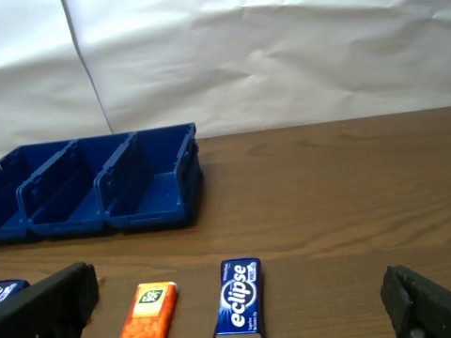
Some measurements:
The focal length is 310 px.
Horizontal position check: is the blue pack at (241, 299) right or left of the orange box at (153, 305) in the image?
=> Right.
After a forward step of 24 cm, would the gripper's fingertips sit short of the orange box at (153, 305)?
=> No.
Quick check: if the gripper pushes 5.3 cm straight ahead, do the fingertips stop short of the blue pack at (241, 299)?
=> Yes.
